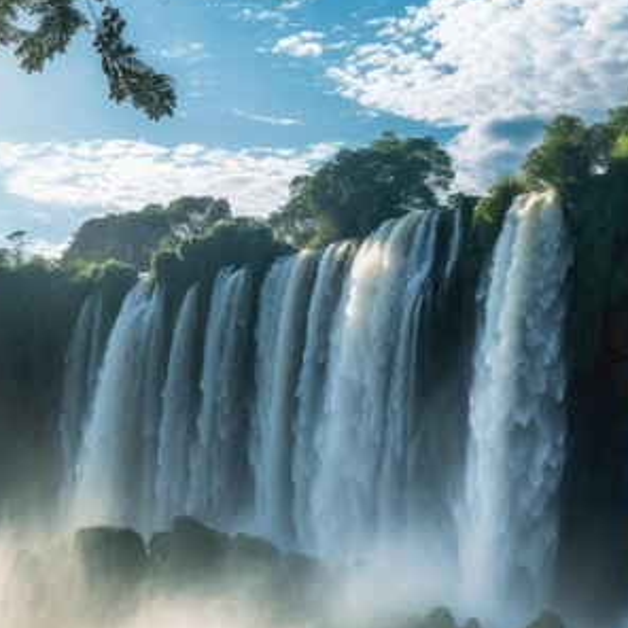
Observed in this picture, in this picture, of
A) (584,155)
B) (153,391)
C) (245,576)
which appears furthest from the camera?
(153,391)

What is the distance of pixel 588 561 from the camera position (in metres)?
26.9

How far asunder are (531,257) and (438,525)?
8.83 m

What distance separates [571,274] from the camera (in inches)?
1098

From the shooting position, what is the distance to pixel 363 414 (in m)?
30.9

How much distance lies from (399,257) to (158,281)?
12.8m

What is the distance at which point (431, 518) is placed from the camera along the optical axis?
1180 inches

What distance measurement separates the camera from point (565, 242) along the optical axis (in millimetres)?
28115

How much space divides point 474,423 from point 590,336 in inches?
162

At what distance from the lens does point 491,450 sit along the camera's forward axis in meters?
27.5

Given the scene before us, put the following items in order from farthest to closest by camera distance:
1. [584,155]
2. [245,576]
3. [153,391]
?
[153,391] → [584,155] → [245,576]

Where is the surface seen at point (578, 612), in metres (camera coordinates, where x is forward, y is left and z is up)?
(26.70, -7.40, -8.44)

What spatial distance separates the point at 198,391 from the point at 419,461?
34.6ft

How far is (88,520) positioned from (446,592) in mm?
17132

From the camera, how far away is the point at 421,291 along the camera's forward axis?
99.1ft

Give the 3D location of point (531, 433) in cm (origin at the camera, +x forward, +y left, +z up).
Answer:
(2739, -620, -349)

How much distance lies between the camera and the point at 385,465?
3035cm

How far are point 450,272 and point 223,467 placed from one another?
1201cm

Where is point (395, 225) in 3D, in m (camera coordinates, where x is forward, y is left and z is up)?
(32.25, -2.71, 2.93)

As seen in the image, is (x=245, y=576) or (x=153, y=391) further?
(x=153, y=391)

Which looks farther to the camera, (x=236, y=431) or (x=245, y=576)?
(x=236, y=431)

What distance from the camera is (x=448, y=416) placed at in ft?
99.3

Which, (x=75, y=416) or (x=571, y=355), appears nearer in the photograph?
(x=571, y=355)
